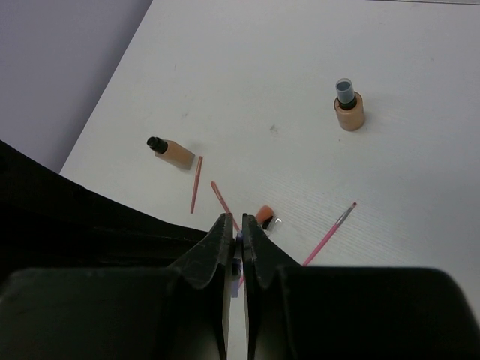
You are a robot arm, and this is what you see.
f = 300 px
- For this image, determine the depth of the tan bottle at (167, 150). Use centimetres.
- 48.2 centimetres.
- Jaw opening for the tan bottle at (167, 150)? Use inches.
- 1.3 inches.
